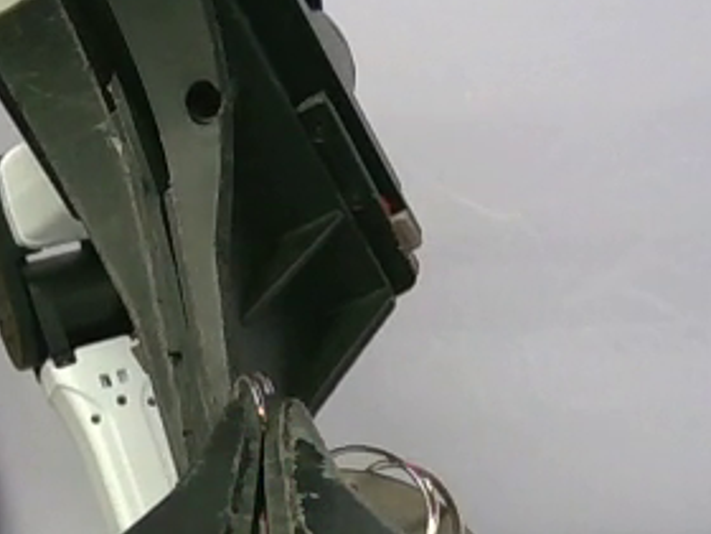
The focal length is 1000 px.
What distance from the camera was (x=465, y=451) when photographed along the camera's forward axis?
0.84 m

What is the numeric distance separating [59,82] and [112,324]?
38.0cm

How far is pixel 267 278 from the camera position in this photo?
21.0cm

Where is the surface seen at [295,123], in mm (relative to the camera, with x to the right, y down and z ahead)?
(-14, -32, 222)

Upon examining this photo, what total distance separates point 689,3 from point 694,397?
12.23 inches

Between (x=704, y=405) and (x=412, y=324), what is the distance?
0.25 meters

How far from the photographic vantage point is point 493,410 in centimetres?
82.7

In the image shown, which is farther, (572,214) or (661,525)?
(661,525)

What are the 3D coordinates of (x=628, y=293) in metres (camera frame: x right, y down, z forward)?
(0.212, 0.022, 0.799)

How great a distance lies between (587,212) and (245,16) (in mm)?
589

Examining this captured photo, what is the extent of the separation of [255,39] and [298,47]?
13 mm

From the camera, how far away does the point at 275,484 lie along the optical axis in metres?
0.11

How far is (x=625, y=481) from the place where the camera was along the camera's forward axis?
84.9cm

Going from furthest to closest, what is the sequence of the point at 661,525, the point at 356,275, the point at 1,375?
the point at 661,525 > the point at 1,375 > the point at 356,275

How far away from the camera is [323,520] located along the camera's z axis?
9.5cm

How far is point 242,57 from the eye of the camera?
217 mm

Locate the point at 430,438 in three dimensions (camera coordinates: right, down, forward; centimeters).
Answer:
(6.1, 14.3, 83.3)

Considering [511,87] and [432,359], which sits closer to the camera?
[511,87]

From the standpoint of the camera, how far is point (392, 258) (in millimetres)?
234

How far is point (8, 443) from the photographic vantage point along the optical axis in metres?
0.83

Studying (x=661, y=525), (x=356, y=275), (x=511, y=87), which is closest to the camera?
(x=356, y=275)

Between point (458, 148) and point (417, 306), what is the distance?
0.13 m
